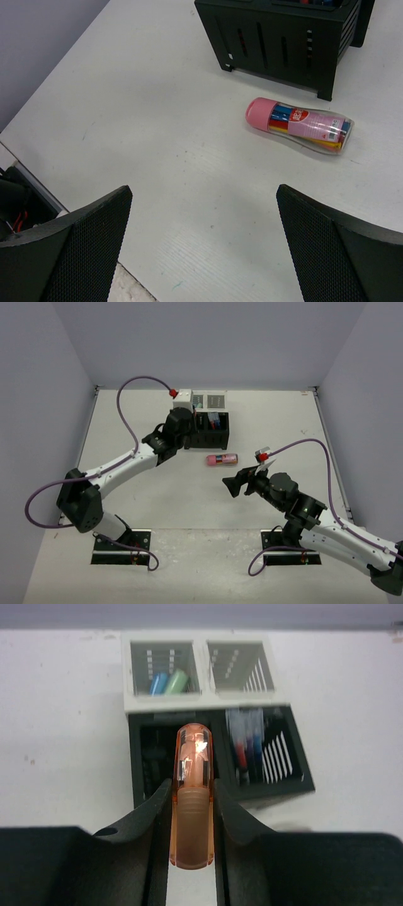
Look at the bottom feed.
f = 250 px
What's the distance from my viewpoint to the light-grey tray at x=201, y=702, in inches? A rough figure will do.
The light-grey tray at x=201, y=702 sits about 11 inches away.

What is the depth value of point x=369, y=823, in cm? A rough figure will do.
It's about 40 centimetres away.

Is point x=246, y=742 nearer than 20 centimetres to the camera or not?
No

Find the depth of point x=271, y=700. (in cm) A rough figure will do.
Roughly 29 centimetres from the viewpoint.

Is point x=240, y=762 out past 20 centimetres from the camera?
Yes

